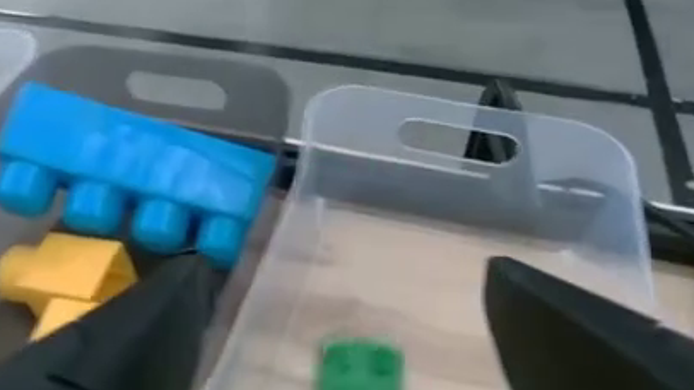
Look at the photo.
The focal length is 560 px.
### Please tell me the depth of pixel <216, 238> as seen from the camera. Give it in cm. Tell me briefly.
Estimated at 26.7 cm.

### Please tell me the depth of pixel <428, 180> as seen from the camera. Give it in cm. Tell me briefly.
Estimated at 29.2 cm.

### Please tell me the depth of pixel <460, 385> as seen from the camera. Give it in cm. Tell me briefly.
Estimated at 25.5 cm.

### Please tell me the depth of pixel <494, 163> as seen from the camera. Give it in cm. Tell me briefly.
Estimated at 29.3 cm.

